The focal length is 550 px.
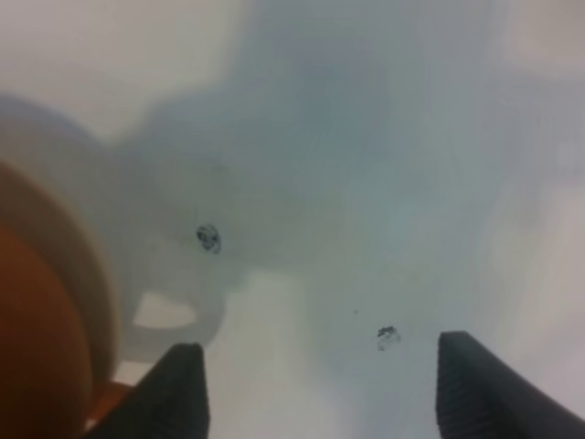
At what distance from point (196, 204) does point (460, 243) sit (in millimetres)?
97

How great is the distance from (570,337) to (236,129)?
162 millimetres

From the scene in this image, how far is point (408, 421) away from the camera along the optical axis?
0.678 ft

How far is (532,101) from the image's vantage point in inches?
7.80

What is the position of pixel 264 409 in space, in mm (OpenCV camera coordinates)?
(-8, 62, 185)

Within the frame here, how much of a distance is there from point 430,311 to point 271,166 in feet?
0.265

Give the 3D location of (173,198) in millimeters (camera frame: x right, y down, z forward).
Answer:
(-34, -7, 163)

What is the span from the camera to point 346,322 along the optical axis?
0.190m

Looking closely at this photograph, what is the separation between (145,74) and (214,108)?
0.021m

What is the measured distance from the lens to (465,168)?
0.194 meters

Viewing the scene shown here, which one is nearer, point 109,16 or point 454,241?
point 109,16

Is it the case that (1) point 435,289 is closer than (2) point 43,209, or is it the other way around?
(2) point 43,209

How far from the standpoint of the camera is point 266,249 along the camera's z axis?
0.175m

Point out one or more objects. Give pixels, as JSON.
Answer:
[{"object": "teapot", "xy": [32, 367]}]

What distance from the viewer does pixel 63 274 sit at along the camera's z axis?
156mm

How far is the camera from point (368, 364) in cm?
19.6

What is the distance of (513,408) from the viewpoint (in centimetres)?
9.1
